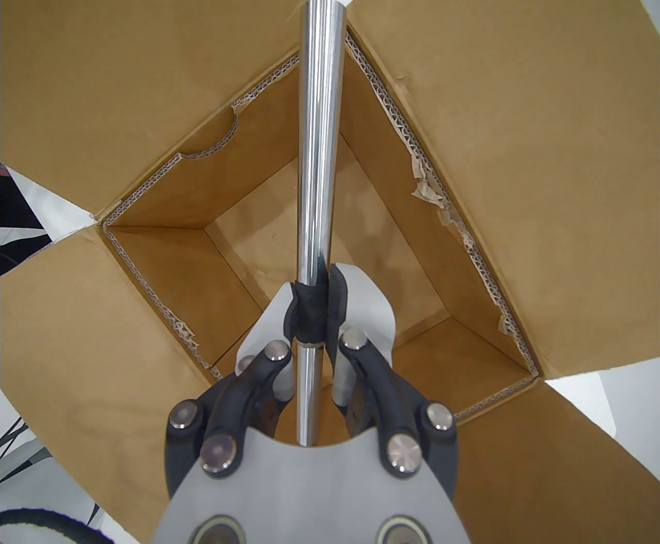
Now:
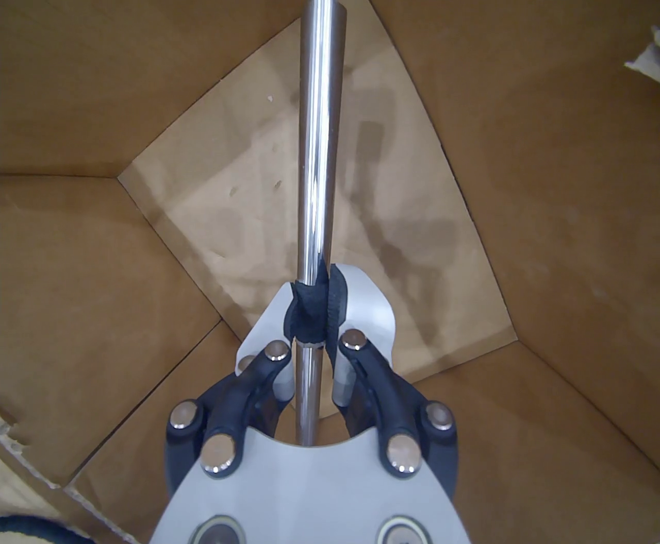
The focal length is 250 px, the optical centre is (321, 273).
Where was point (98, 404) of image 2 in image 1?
[218, 339]
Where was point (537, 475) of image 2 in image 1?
[453, 378]
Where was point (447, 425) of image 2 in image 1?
on the gripper
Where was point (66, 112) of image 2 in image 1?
[206, 200]
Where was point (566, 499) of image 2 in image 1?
[467, 385]
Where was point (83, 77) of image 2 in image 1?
[220, 187]
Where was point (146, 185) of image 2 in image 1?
[221, 233]
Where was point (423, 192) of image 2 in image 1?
[379, 231]
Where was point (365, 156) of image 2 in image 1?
[346, 213]
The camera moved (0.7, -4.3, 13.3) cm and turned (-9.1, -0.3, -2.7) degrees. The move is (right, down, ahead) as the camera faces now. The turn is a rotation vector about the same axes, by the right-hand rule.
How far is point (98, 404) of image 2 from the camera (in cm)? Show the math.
In image 1: (218, 339)
Lens distortion: too large to triangulate
Depth ≈ 11.6 cm
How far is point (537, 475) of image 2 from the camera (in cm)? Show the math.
In image 1: (453, 378)
Lens distortion: too large to triangulate
Depth ≈ 13.1 cm
